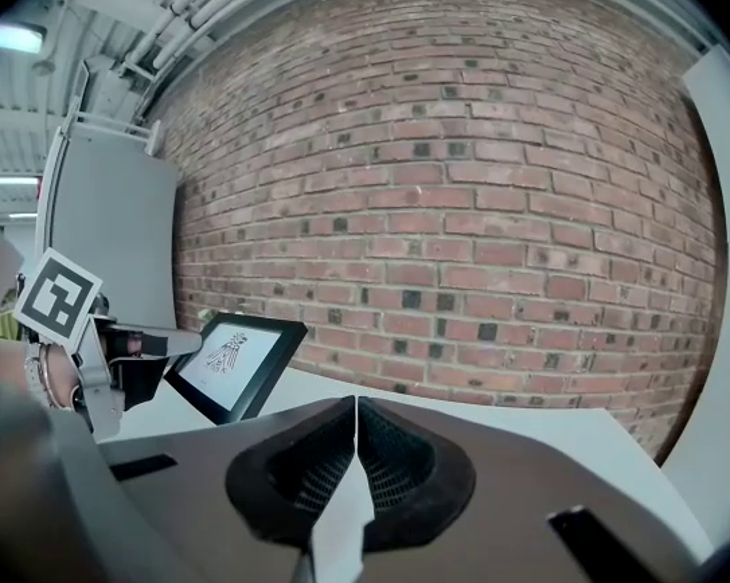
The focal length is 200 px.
The range from the camera to point (273, 191) is 54.1 centimeters.
Depth-wise, point (265, 202) exceeds point (414, 202) by 12.4 centimeters.
Seen from the camera, point (319, 431) lies at a depth of 7.1 centimeters.
The image puts point (359, 253) at a depth of 48.1 centimeters.
The image puts point (277, 129) at a depth of 51.8 centimeters.
Point (230, 362) has a depth from the camera of 17.6 centimeters.
